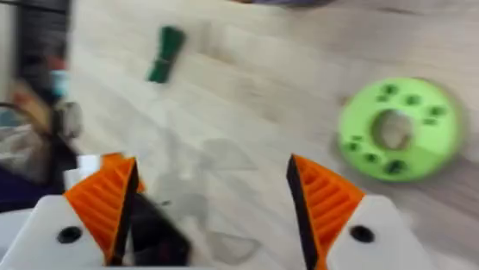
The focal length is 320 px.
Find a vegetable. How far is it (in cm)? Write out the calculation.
Position in the image: (164, 53)
Endpoints: (159, 83), (174, 28)
Apparent size = sqrt((174 - 159)^2 + (83 - 28)^2) = 57 px
Actual size: about 9.1 cm
Depth = focal length * actual size / apparent size = 320 * 9.1 / 57 = 51.1 cm
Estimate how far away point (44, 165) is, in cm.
137.1
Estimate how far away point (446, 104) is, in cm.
23.6
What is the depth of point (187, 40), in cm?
48.6
